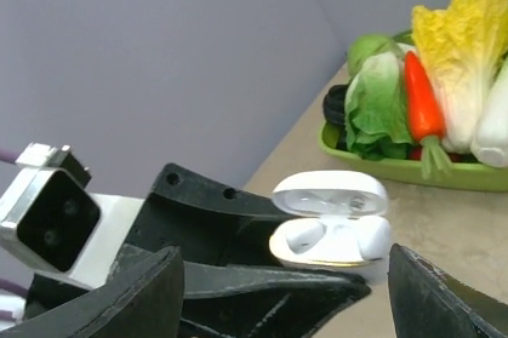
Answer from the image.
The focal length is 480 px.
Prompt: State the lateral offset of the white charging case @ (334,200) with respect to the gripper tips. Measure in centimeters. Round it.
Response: Right 2 centimeters

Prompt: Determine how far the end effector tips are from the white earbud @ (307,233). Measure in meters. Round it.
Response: 0.06 meters

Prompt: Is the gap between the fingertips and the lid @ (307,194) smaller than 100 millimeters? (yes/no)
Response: Yes

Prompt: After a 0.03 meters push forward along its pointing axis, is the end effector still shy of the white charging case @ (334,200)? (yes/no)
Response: Yes

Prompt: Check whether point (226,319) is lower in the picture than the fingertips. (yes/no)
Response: Yes

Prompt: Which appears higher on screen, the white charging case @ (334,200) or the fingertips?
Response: The white charging case @ (334,200)

